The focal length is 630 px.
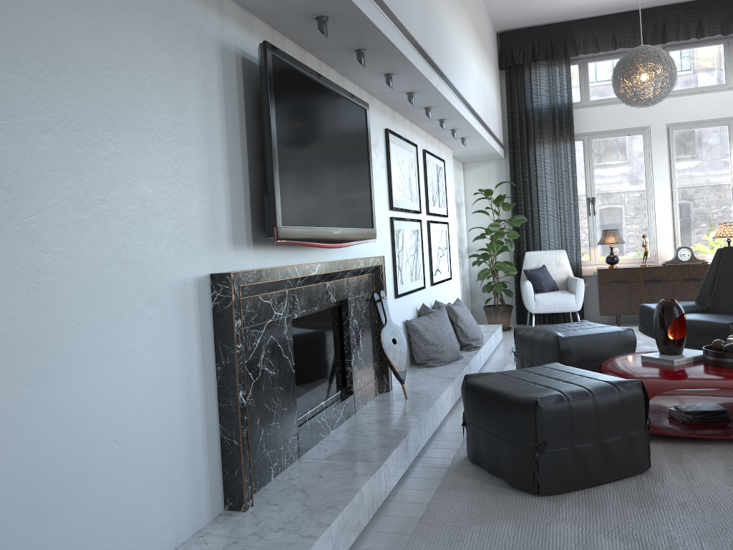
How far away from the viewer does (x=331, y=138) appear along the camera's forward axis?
9.23 feet

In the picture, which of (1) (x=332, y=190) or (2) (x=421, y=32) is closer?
(1) (x=332, y=190)

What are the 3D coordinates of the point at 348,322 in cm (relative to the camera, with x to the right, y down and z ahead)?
(-9, 36, 315)

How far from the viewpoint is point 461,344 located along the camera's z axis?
480 cm

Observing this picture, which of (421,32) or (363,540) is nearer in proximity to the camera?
(363,540)

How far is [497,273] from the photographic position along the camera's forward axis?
22.0 ft

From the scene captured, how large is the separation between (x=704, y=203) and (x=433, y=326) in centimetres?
399

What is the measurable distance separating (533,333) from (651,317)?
1.00 m

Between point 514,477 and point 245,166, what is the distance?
1557 millimetres

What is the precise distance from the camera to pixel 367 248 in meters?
3.59

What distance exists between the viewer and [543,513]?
222 cm

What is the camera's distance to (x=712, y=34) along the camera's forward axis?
21.0ft

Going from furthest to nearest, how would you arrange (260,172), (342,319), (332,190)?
(342,319)
(332,190)
(260,172)

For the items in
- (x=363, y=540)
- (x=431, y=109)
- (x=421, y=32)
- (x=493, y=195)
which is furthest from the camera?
(x=493, y=195)

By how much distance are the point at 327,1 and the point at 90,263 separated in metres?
1.35

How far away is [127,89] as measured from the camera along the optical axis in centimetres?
172

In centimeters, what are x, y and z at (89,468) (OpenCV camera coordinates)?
(-66, 52, 151)

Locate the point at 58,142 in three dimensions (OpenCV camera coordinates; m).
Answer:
(-0.72, -0.25, 1.47)

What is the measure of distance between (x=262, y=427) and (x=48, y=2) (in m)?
1.48

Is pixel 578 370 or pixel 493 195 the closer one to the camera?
pixel 578 370

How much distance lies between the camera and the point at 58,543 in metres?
1.41

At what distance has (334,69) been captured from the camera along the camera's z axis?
3.23 meters

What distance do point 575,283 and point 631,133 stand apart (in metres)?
1.82
